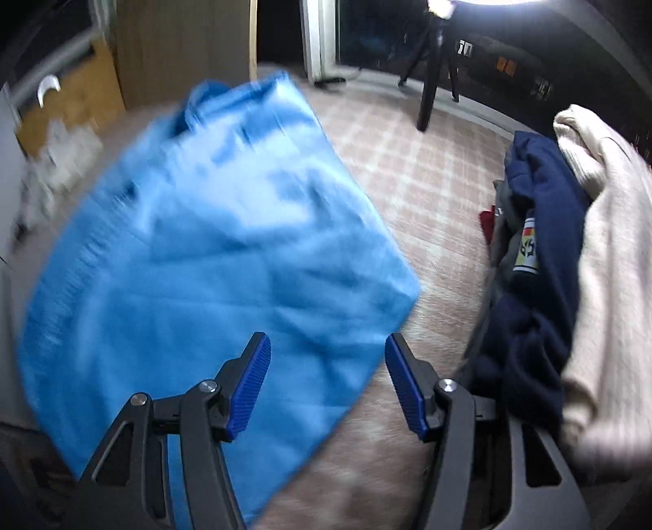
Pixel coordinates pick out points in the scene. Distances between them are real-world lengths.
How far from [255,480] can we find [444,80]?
0.641m

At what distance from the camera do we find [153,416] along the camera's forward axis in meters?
0.058

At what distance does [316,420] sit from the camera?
0.143 meters

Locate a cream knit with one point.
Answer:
(611, 265)

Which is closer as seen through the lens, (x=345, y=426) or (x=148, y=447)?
(x=148, y=447)

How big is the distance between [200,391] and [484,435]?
9.9 centimetres

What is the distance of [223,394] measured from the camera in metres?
0.071

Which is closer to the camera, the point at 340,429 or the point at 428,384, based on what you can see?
the point at 428,384

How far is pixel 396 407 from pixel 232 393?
0.117 metres

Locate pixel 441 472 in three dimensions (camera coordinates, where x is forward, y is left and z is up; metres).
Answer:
(0.039, -0.027, -0.047)

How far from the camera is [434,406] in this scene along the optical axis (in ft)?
0.219

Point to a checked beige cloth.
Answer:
(408,163)

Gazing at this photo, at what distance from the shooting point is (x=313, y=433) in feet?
0.452

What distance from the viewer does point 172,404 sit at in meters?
0.066

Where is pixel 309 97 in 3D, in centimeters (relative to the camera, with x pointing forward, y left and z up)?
(35.9, 2.6, 30.5)

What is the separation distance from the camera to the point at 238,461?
0.124m

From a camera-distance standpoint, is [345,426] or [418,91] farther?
[418,91]

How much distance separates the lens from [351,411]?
0.485 feet

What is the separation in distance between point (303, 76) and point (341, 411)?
571 mm
